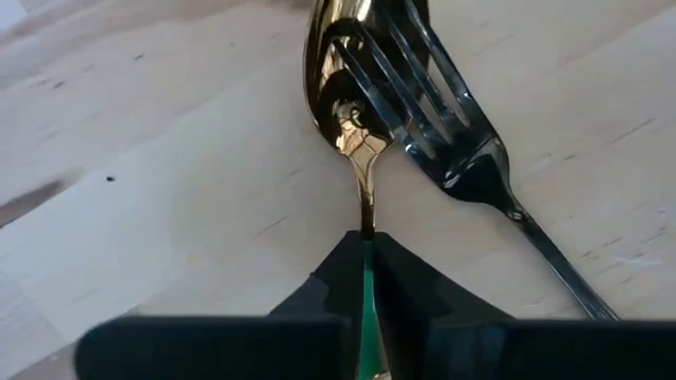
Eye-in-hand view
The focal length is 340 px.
What's the distance to the green-handled gold spoon seen at (325, 87) from the camera position? In cm, please. A rough figure will do. -> 10 cm
What depth does the camera see the dark fork seen at (454, 116) at? In cm, please. A rough figure will do. -> 10 cm
Tell me if the spot at (223, 137) is nearer to the camera than 20 cm. -> yes
Check: the spot at (586, 206) nearer than 20 cm to camera? -> yes
How far is the green-handled gold spoon seen at (325, 87) away from the dark fork seen at (454, 116)? In cm, please. A rough figure will do. -> 4 cm
how far apart the spot at (586, 206) and the spot at (198, 352)
In cm, please. A rough figure will do. -> 12 cm
